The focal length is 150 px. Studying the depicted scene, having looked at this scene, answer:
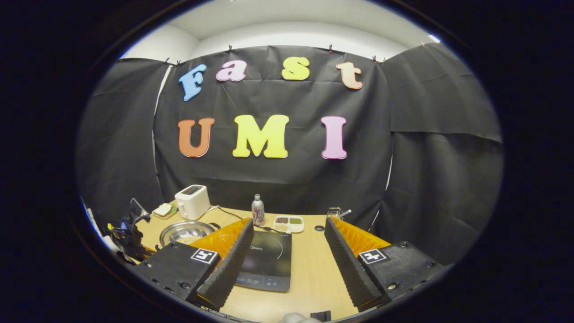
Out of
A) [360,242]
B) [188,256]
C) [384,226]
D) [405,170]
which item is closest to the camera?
[188,256]

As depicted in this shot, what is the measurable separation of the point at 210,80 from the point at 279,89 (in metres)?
0.575

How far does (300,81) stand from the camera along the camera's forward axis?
857mm

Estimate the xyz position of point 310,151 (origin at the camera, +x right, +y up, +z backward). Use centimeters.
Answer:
(14.1, 9.4, -88.3)

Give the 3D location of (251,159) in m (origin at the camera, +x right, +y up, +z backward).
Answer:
(-0.231, 0.039, -0.900)

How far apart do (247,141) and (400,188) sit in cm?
106.5

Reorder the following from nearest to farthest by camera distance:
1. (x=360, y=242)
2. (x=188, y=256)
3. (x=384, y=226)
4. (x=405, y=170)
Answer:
(x=188, y=256), (x=360, y=242), (x=405, y=170), (x=384, y=226)

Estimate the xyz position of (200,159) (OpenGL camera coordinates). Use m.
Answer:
(-0.608, 0.046, -0.878)

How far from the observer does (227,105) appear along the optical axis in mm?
873

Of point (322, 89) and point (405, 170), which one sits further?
point (322, 89)

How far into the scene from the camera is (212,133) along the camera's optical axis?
0.869 metres

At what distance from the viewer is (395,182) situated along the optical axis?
76.9 centimetres

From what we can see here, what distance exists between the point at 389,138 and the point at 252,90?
3.425ft

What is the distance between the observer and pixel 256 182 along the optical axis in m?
0.907

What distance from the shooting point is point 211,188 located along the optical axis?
2.974ft

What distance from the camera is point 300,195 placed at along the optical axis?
2.988ft

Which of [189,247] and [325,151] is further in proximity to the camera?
[325,151]

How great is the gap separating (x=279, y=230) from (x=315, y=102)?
0.886 meters

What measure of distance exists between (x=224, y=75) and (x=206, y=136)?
23.01 inches

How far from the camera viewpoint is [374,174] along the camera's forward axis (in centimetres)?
86.1

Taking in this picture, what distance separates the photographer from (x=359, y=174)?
0.874 m

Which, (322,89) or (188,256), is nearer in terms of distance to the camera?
(188,256)

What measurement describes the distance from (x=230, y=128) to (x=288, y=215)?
0.718 metres
